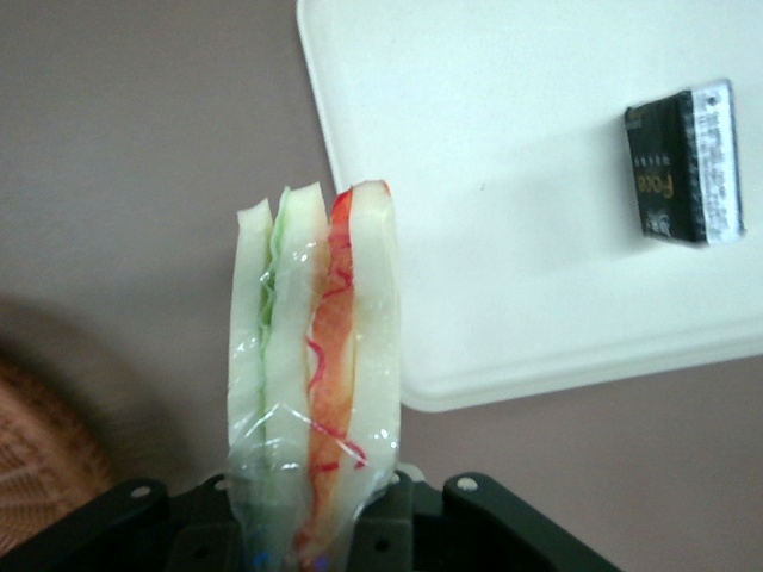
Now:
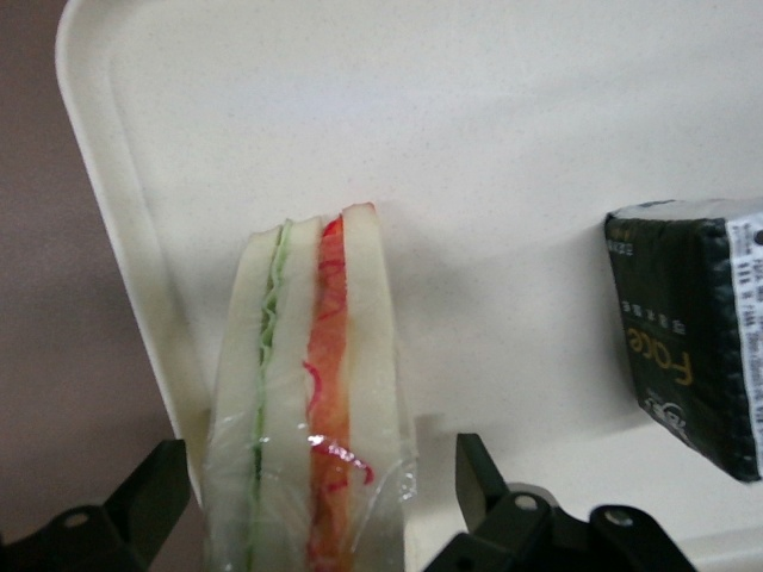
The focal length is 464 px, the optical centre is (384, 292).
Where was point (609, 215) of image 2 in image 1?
[629, 107]
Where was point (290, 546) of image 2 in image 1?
moved
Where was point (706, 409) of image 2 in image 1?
[680, 208]
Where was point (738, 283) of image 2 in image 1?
[698, 127]
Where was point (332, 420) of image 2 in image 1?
moved
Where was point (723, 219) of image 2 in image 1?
[690, 91]
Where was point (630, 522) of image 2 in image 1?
on the gripper
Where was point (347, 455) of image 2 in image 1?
moved
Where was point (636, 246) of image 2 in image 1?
[643, 119]
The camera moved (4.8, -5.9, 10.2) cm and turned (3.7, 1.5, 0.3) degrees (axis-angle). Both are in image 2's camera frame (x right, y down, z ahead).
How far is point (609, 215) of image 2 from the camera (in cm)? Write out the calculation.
Match in image 1: (629, 107)
Lens distortion: small
Corrected for the turn = (629, 107) rotated by (-3.7, -1.5, -0.3) degrees = (607, 142)
Parallax in y = 142 - 215 = -73 px
Pixels from centre = 142 - 292 = -150 px
Depth = (focal length * move down - pixels from centre * move ahead) / parallax = (464 * (-5.9) - (-150) * 10.2) / (-73) = (-2737.6 - (-1530)) / (-73) = -1207.6 / (-73) = 16.5 cm
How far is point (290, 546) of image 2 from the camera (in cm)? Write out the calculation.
Match in image 1: it moved, so can't triangulate
Depth by eye ≈ 9.8 cm
